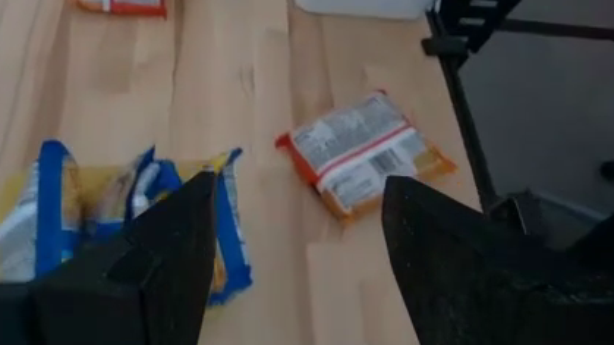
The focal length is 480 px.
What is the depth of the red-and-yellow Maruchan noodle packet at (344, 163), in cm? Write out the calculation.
Actual size ≈ 12.9 cm
Opposite edges: (307, 182), (415, 129)
Size in pixels = √((415 − 307)² + (182 − 129)²) = 120 px
Depth = focal length × actual size / size in pixels = 480 × 12.9 / 120 = 51.6 cm
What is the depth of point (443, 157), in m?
0.49
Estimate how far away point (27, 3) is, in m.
0.57
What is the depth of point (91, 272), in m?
0.06
